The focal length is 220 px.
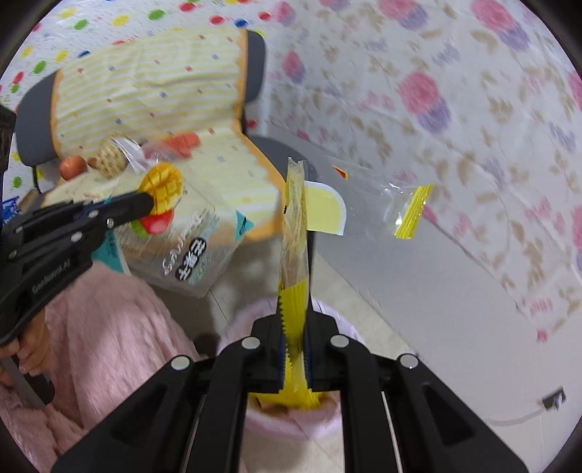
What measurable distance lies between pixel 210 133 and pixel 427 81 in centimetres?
59.5

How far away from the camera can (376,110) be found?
481 millimetres

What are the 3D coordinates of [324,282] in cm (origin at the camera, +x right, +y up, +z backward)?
(12.8, -13.7, -83.3)

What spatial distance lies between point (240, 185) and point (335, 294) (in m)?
0.577

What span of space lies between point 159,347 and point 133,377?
6.0 centimetres

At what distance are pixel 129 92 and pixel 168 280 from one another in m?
0.551

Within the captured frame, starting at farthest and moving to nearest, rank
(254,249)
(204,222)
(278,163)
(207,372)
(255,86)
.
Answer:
(254,249), (255,86), (278,163), (204,222), (207,372)

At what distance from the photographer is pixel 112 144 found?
1.010ft

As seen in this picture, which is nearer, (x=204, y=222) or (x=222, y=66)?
(x=204, y=222)

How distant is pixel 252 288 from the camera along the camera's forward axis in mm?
774

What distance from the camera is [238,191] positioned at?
0.342 meters

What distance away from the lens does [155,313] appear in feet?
0.798

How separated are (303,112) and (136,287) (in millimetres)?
738

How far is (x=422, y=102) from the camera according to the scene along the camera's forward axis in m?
0.373

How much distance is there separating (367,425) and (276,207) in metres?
0.333

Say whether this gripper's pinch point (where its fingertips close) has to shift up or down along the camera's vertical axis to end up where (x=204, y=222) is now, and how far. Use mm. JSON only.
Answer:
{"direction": "up", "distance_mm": 58}

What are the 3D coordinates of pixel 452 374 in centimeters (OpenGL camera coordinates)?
(54.8, -43.4, -51.4)

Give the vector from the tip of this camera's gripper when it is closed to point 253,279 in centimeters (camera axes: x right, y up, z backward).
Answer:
(-13.4, -8.5, -67.2)

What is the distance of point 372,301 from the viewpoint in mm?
757

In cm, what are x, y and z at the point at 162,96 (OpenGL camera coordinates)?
(-33.6, 39.0, -42.0)

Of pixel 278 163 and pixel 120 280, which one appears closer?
pixel 120 280

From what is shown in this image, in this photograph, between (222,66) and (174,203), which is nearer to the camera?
(174,203)

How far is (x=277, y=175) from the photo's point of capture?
1.260 feet

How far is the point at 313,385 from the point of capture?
6.7 centimetres

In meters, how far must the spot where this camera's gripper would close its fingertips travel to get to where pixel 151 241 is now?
0.123

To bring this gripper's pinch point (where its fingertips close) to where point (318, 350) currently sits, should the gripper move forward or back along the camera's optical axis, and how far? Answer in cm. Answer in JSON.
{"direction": "back", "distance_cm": 5.1}

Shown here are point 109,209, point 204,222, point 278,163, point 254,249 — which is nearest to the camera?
point 109,209
